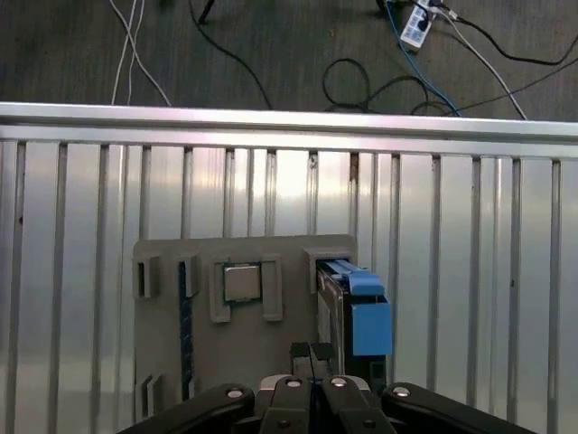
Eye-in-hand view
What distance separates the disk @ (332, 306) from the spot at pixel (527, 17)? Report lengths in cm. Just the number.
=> 148.9
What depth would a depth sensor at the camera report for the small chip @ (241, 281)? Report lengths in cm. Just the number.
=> 32.2
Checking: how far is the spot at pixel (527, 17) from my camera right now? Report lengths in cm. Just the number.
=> 122.1
